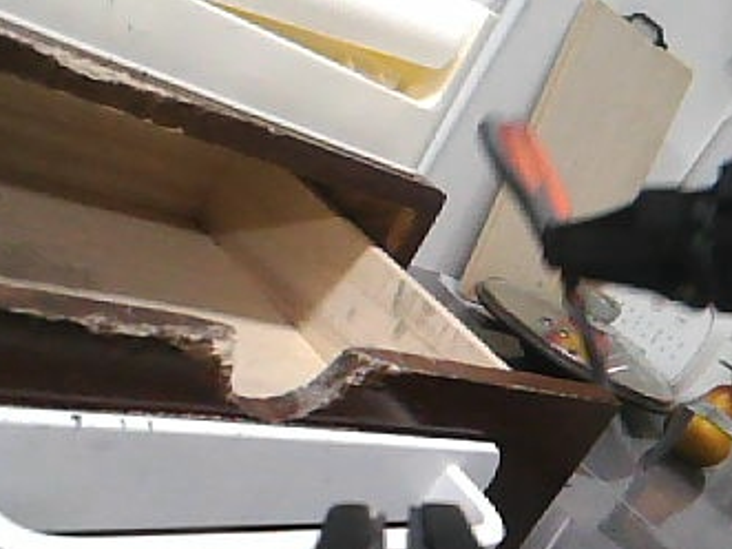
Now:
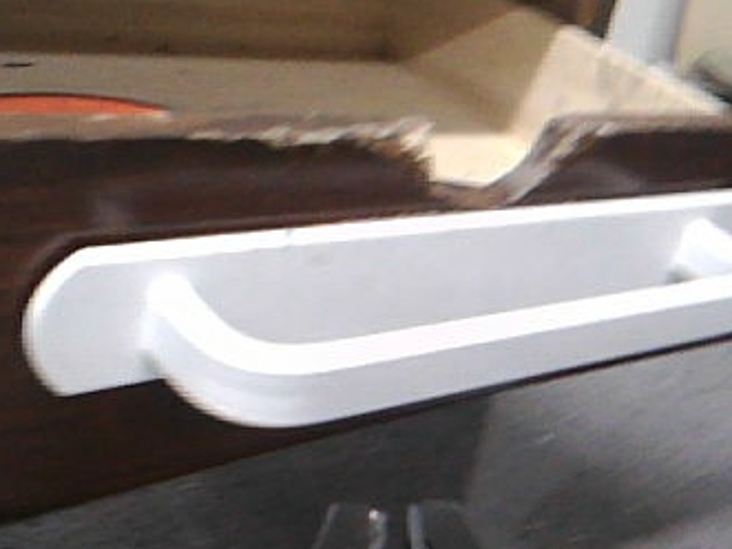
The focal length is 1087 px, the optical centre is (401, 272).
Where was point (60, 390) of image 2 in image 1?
out of view
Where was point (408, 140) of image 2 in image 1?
[215, 347]
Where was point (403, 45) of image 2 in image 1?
[218, 219]
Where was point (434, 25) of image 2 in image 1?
[254, 209]
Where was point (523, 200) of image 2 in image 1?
[307, 417]
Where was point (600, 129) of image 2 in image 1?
[391, 366]
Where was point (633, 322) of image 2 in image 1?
out of view
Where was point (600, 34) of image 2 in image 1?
[405, 261]
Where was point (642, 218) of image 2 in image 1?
[407, 455]
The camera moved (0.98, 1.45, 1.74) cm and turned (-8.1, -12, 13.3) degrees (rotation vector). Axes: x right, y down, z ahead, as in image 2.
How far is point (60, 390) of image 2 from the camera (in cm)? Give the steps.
Same point in image 1: out of view, so can't triangulate
Depth by eye ≈ 21.1 cm
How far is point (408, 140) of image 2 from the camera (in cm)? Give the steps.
Same point in image 1: (215, 347)
Lens distortion: small
Corrected for the turn = (215, 347) rotated by (8.1, 12, -13.3) degrees = (447, 208)
Shift in y = 208 − 140 = 68 px
Pixels from centre = 208 − 272 = -64 px
Depth = (focal length × move down − pixels from centre × move ahead) / shift = (1087 × 1.45 − (-64) × 1.74) / 68 = (1576.15 − (-111.36)) / 68 = 1687.51 / 68 = 24.8 cm
